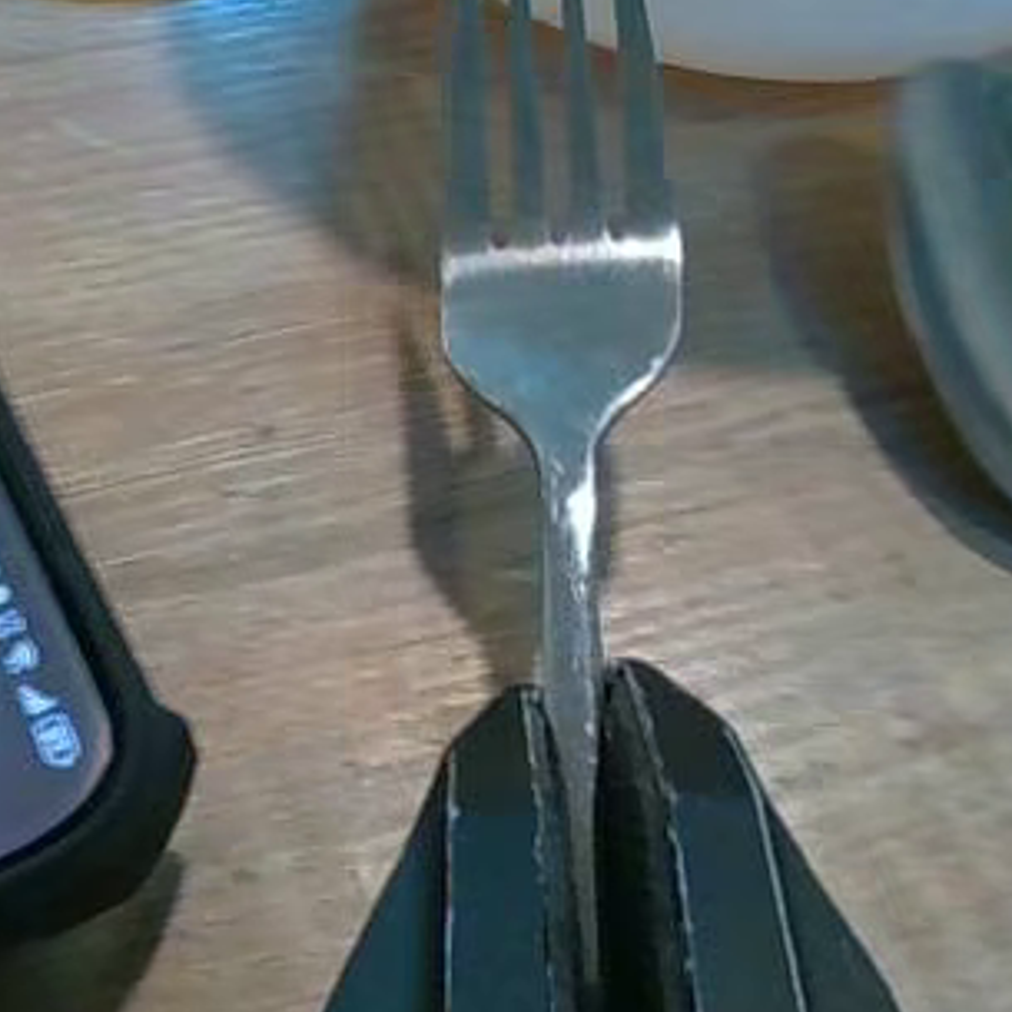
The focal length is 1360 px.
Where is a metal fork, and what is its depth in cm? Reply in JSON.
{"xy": [559, 300], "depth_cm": 12.5}
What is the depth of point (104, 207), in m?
0.164
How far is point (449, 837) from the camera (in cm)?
8.3
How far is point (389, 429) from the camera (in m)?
0.147
